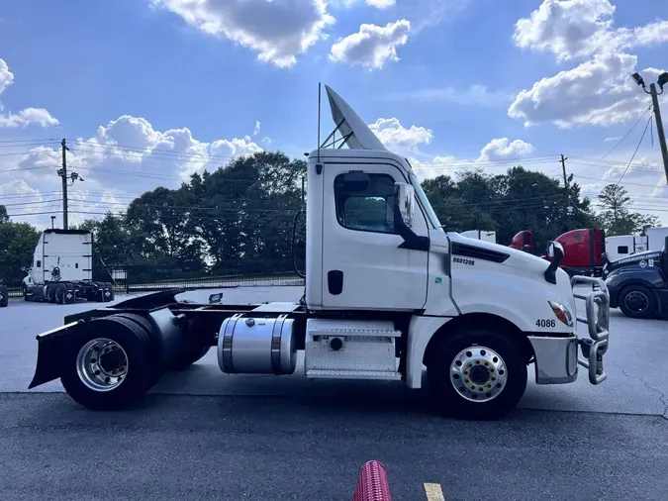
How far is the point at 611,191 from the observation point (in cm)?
7094

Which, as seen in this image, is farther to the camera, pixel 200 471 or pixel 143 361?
pixel 143 361

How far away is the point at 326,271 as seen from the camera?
5.55 meters

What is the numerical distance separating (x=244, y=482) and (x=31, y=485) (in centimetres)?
160

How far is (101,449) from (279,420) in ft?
5.60

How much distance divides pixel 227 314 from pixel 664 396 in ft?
18.2

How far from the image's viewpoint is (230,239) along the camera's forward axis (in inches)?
2040

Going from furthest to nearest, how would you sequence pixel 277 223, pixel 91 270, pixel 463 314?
pixel 277 223 → pixel 91 270 → pixel 463 314

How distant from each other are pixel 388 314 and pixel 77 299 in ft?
75.9

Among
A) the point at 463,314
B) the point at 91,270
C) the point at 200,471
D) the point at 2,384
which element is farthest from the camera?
the point at 91,270

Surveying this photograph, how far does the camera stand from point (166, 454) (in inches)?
176

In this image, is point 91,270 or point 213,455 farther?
point 91,270

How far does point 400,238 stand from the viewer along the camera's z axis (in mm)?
5422

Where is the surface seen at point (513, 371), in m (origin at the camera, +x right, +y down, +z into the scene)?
(1.82, 1.23, 5.25)

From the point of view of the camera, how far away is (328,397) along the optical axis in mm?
6305

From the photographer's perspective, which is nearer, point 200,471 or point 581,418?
point 200,471

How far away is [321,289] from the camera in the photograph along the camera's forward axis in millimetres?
5574

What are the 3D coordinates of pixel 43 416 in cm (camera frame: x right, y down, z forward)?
(-314, 179, 557)

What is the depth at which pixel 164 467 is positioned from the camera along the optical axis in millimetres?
4211

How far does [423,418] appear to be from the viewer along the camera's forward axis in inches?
217

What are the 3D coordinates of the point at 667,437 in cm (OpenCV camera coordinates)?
(322, 180, 498)

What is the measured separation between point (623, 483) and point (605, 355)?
18.2 feet

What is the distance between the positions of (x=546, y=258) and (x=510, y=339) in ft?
4.38
